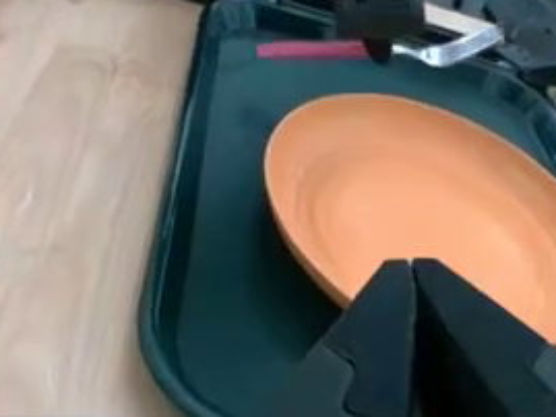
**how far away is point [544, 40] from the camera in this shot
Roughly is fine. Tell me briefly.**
Close to 123 in.

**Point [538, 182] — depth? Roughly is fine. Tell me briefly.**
About 19 in from the camera.

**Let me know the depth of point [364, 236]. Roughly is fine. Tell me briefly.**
Estimated at 17 in.

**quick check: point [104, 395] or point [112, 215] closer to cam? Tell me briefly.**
Point [104, 395] is the nearer one.

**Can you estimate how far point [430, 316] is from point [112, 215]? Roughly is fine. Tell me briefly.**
13 in

